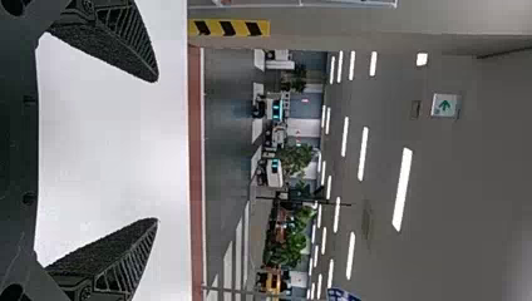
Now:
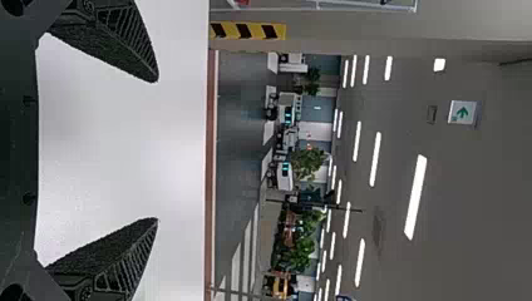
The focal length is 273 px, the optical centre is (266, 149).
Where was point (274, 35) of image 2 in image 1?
[258, 32]
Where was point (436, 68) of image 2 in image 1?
[418, 62]
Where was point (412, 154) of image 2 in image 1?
[399, 148]
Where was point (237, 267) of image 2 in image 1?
[229, 265]
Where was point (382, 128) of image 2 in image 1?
[368, 123]
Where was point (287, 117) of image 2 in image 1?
[275, 114]
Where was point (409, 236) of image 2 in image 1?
[397, 228]
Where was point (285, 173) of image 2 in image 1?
[275, 170]
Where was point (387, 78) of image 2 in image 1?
[372, 73]
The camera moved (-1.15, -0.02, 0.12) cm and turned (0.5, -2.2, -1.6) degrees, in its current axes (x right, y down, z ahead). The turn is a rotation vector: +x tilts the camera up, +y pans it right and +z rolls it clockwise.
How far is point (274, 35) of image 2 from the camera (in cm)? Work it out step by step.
In image 1: (258, 32)
Lens distortion: small
Corrected for the turn = (258, 32) rotated by (-0.5, 2.2, 1.6) degrees = (272, 35)
Shift in x = 272 - 274 = -2 px, too small to triangulate
Estimated depth ≈ 194.1 cm
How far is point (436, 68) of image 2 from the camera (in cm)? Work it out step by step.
In image 1: (418, 62)
Lens distortion: small
Corrected for the turn = (418, 62) rotated by (-0.5, 2.2, 1.6) degrees = (434, 67)
Shift in x = 434 - 436 = -2 px, too small to triangulate
Estimated depth ≈ 359.6 cm
